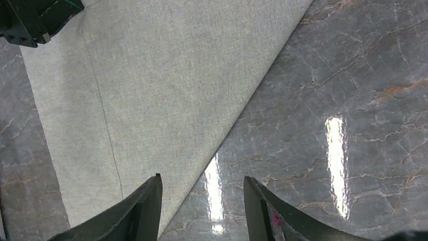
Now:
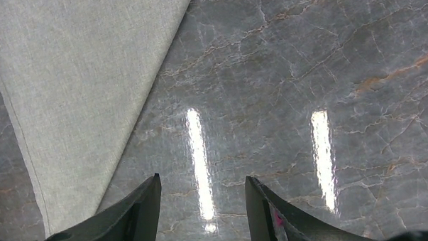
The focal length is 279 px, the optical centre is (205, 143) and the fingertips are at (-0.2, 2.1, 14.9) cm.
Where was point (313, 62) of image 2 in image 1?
[335, 68]
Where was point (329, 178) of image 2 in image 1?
[343, 185]
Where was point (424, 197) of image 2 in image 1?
out of view
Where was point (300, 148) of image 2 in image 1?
[317, 154]
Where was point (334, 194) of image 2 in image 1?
[349, 201]
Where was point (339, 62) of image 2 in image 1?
[362, 69]
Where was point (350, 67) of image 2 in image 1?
[373, 75]
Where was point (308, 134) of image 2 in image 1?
[325, 140]
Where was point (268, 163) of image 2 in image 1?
[285, 167]
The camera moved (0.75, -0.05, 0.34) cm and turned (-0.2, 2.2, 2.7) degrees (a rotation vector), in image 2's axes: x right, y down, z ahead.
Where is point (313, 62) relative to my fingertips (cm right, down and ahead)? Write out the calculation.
In image 1: (335, 68)
Lens distortion: small
With the camera's turn undone = (335, 68) rotated by (0.2, -2.2, -2.7) degrees = (319, 63)
Parallax in x = 319 − 313 = 6 px, too small to triangulate
Depth by eye ≈ 28.0 cm
Right of the camera = (x − centre x) × depth ÷ focal length = (313 − 205) × 28.0 ÷ 279 = 10.8 cm
Down from the camera = (y − centre y) × depth ÷ focal length = (62 − 143) × 28.0 ÷ 279 = -8.1 cm
Offset = (right, down, depth) − fingertips = (10.8, -8.1, 28.0) − (-0.2, 2.1, 14.9) = (11.0, -10.2, 13.1) cm
Between the fingers? no
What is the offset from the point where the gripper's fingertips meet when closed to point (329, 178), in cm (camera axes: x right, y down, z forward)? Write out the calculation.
In image 1: (343, 185)
Lens distortion: small
With the camera's turn undone = (343, 185) rotated by (0.2, -2.2, -2.7) degrees = (332, 177)
Parallax in x = 332 − 329 = 3 px, too small to triangulate
Depth by eye ≈ 29.8 cm
Right of the camera = (x − centre x) × depth ÷ focal length = (329 − 205) × 29.8 ÷ 279 = 13.2 cm
Down from the camera = (y − centre y) × depth ÷ focal length = (178 − 143) × 29.8 ÷ 279 = 3.7 cm
Offset = (right, down, depth) − fingertips = (13.2, 3.7, 29.8) − (-0.2, 2.1, 14.9) = (13.4, 1.6, 14.9) cm
Between the fingers? no
